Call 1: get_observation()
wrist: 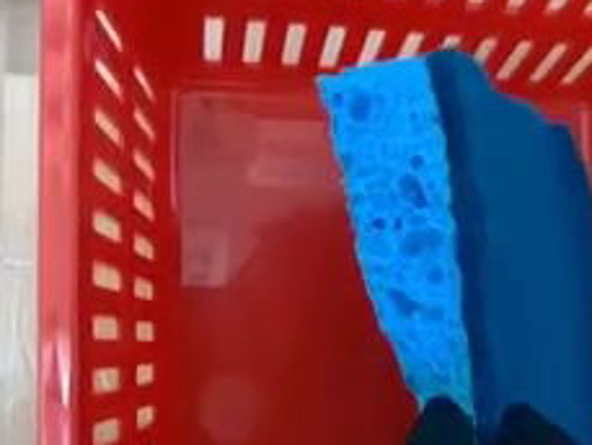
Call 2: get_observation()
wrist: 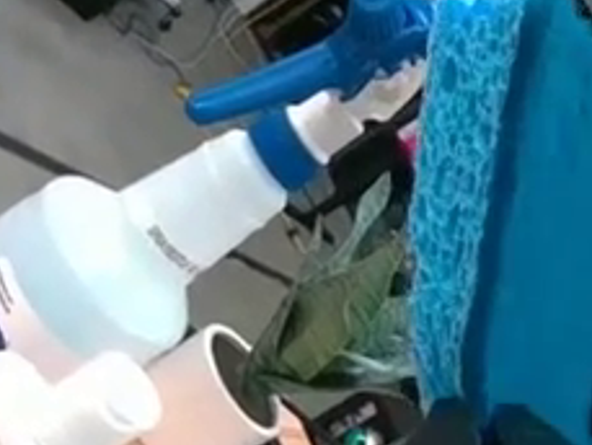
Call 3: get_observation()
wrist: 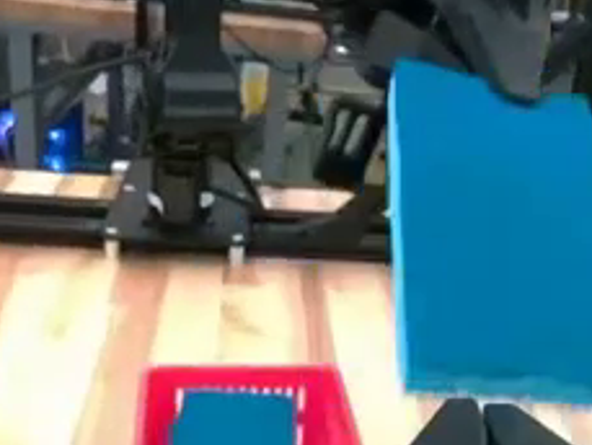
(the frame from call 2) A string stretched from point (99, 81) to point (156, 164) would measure 39.2 cm.
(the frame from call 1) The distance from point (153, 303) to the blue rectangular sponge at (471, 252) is 6.3 cm.
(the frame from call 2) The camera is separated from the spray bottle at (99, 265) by 34.3 cm.
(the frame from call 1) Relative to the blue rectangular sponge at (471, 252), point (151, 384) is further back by 3.9 cm.
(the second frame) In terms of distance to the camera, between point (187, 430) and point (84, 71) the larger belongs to point (84, 71).
